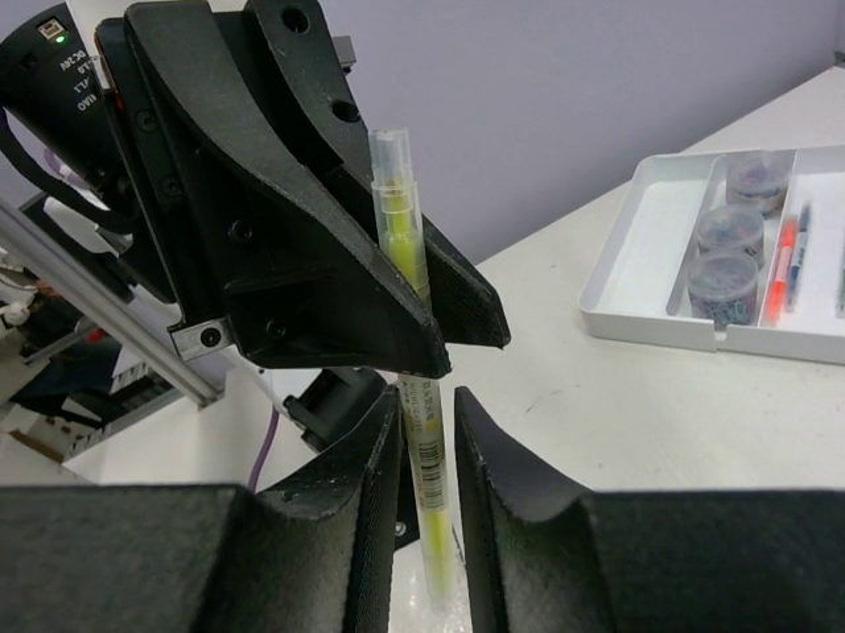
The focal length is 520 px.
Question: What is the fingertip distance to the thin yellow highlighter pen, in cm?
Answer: Approximately 3.0 cm.

